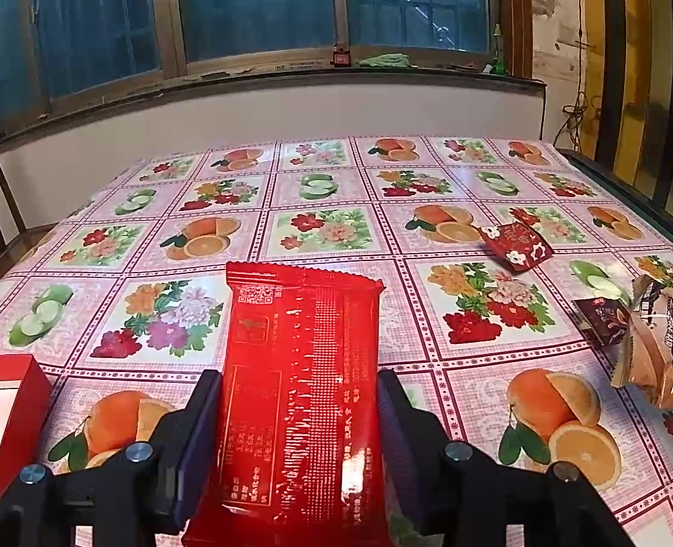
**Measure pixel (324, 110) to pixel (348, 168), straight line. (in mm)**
793

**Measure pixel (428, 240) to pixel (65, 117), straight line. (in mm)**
1461

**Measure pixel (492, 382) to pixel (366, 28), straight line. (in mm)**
1385

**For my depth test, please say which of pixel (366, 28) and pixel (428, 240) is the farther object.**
pixel (366, 28)

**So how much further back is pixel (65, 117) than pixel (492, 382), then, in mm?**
878

